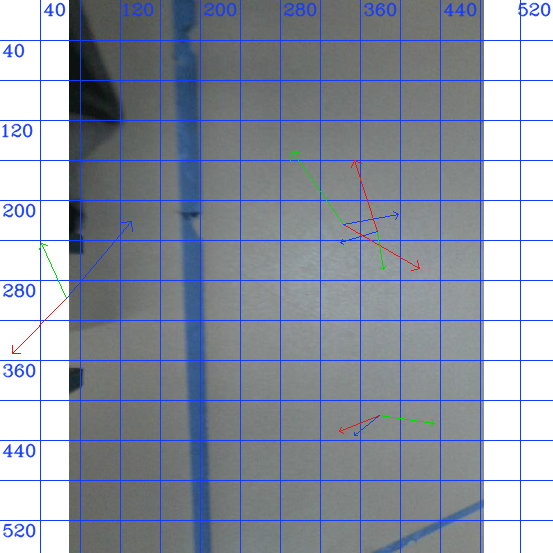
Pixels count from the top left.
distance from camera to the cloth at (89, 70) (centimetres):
15
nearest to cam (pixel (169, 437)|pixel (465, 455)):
pixel (169, 437)
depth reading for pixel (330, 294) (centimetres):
23
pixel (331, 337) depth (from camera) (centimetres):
24
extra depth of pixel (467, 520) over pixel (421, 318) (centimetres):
9
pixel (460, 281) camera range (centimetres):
28
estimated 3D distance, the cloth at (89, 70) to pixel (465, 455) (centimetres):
37
